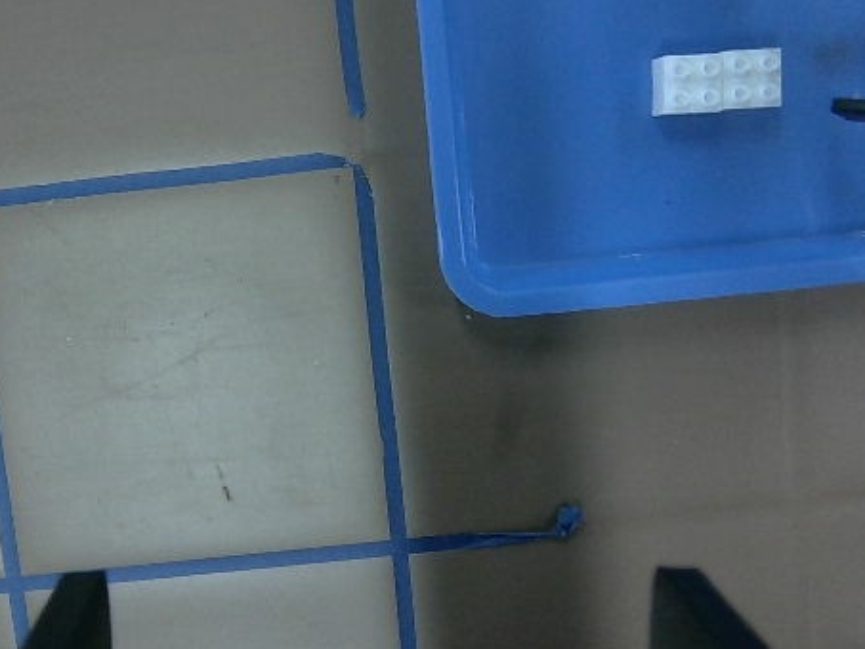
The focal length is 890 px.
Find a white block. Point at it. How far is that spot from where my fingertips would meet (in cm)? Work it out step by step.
Where the fingertips would meet: pixel (384, 578), depth ≈ 16.0 cm
White block: pixel (690, 84), depth ≈ 49.1 cm
Ahead = object depth − fingertip depth = 49.1 − 16.0 = 33.1 cm
Right of the fingertips ≈ 19.5 cm
Down from the fingertips ≈ -15.5 cm
Distance = √(ahead² + right² + down²) = √(33.1² + 19.5² + (-15.5)²) = 41.4 cm
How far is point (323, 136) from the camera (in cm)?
51.9
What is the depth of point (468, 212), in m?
0.516
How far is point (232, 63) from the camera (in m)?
0.516
